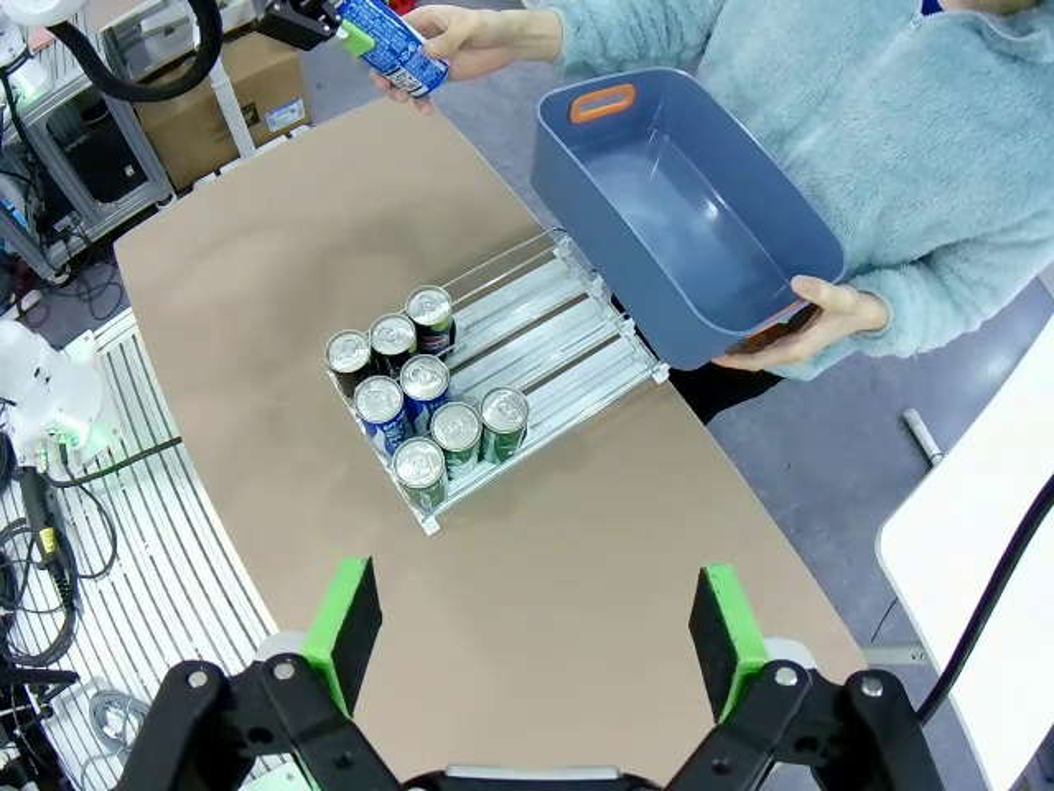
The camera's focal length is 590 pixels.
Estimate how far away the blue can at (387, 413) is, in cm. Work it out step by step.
True span ≈ 4.6 cm
Opposite edges: (364, 424), (404, 406)
Span in the image = √((404 - 364)² + (424 - 406)²) = 44 px
Distance = focal length × true span / span in the image = 590 × 4.6 / 44 = 61.7 cm
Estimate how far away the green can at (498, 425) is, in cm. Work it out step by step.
True span ≈ 4.3 cm
Opposite edges: (483, 425), (526, 425)
Span in the image = 526 - 483 = 43 px
Distance = focal length × true span / span in the image = 590 × 4.3 / 43 = 59.0 cm
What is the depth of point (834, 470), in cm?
177.2
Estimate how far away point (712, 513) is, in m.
0.73
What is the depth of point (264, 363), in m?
0.75
